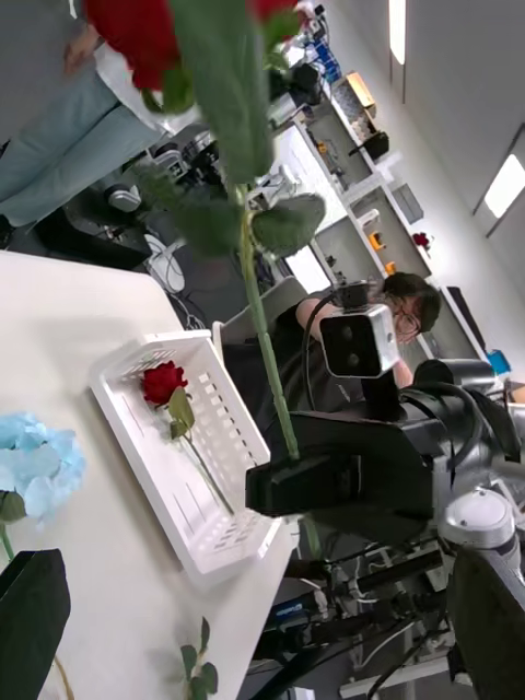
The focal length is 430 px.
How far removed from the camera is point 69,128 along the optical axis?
1.493 metres

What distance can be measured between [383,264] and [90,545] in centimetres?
490.5

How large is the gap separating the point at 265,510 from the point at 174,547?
1.503 feet

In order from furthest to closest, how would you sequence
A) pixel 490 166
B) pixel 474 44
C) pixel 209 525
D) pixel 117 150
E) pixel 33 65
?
pixel 490 166
pixel 474 44
pixel 33 65
pixel 117 150
pixel 209 525

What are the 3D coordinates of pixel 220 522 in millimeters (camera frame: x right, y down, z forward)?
(-71, 308, 763)

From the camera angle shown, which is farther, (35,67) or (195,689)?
(35,67)

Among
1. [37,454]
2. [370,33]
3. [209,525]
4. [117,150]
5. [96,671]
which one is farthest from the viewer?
[370,33]

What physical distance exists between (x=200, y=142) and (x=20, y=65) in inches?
53.23

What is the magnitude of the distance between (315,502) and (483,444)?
15.5 centimetres

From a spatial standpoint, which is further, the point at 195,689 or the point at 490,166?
the point at 490,166

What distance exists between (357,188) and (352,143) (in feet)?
1.722

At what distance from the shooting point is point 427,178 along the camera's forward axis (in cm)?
486.0

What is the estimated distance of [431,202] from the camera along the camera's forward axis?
4866 millimetres

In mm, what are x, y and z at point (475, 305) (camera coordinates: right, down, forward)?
(2400, -496, 4767)

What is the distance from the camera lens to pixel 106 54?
1342 mm

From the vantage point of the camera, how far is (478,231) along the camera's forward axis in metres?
4.731

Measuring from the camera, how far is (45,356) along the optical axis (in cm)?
59.9

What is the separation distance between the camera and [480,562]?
0.092 m

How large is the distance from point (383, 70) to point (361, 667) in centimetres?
568.6

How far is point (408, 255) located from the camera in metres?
4.878

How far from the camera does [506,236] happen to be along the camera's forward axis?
14.347ft

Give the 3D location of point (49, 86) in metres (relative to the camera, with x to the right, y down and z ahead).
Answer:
(-1.351, -1.693, 2.723)

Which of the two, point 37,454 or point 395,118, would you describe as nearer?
point 37,454
